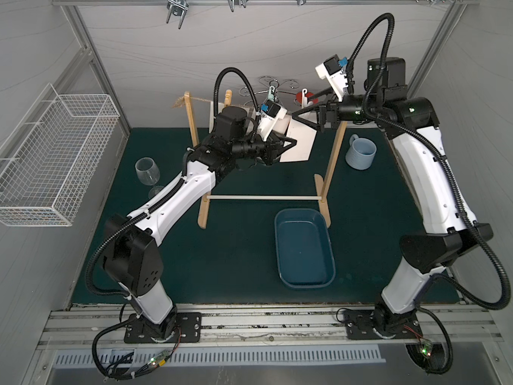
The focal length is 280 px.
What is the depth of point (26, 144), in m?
0.66
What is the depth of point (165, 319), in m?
0.64
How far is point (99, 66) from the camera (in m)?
0.99
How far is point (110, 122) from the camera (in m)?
0.78
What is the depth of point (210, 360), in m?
0.71
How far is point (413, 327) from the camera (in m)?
0.75
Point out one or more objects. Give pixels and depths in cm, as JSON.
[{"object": "white wire basket", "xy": [48, 176], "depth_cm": 69.0}]
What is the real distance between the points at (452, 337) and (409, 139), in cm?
62.8
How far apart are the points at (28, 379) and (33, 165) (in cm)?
52.8
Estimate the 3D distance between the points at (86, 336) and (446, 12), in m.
1.44
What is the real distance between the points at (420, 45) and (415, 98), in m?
0.62
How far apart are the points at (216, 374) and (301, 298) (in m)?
0.29
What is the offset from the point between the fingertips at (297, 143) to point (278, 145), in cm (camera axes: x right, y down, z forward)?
-5.9, 1.0, -7.8
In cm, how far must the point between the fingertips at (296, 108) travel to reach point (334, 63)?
14.0
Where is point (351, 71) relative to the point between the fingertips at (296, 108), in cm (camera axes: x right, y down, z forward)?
10.2, -6.3, -9.0
